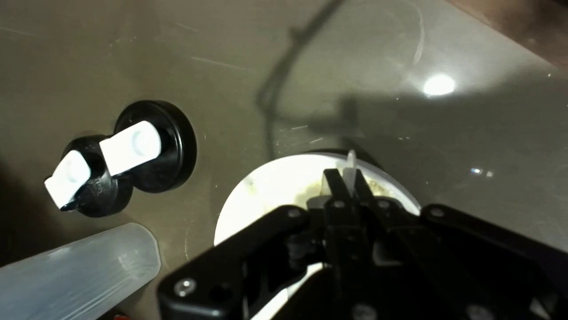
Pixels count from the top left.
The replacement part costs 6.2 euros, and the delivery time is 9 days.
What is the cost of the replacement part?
The replacement part costs 6.2 euros.
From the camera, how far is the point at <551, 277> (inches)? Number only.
4
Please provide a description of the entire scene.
A black mechanical gripper is positioned over a round white dish on a shiny, scratched grey-brown surface. To the left are two round black objects with white parts on top, and a translucent, smooth-sided object lies at the lower left. A bright reflection and dark shadows are visible on the surface.
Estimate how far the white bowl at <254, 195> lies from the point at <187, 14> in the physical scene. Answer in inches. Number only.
8
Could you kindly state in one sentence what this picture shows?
The picture shows a black gripper reaching over a white dish on a shiny surface, with two black-and-white objects and a translucent object to the left.
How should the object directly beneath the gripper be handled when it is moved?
Keep it level and steady.
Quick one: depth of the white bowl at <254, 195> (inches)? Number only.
9
